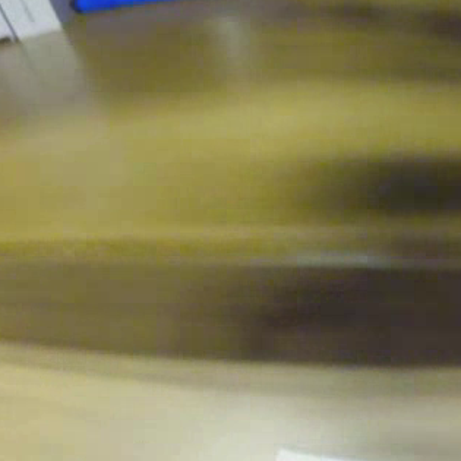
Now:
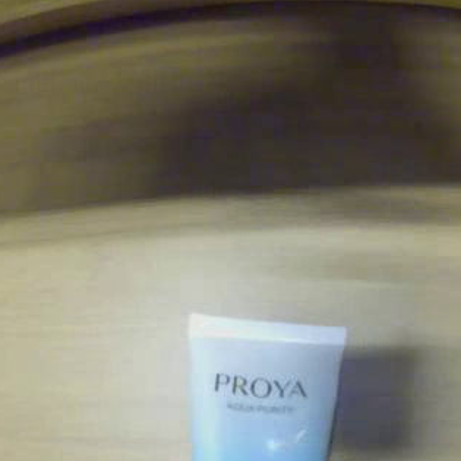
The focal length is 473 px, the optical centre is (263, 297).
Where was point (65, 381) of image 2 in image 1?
out of view
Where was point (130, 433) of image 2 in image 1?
out of view
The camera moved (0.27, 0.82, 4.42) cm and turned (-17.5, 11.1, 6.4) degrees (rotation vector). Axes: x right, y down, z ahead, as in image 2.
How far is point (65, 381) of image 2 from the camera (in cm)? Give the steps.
Match in image 1: out of view, so can't triangulate
Estimated depth ≈ 15.9 cm
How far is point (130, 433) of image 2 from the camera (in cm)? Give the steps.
Match in image 1: out of view, so can't triangulate
Estimated depth ≈ 15.4 cm
